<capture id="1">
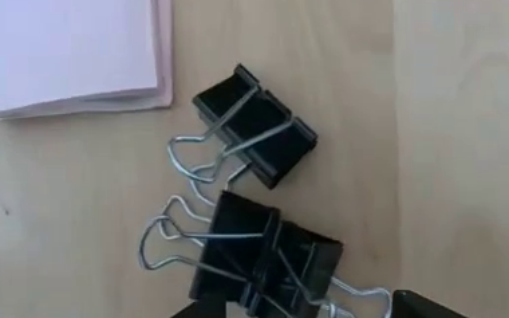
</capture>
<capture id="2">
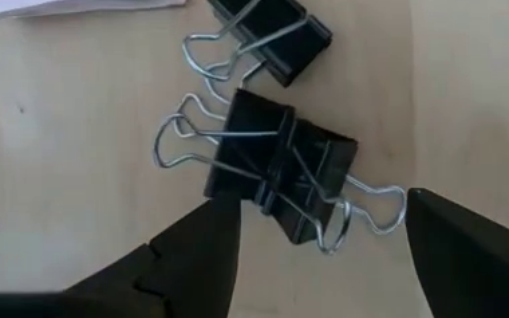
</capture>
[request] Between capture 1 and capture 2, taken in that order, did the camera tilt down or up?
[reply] Down
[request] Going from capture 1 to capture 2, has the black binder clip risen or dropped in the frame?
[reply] Risen
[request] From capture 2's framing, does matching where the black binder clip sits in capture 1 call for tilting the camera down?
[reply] No
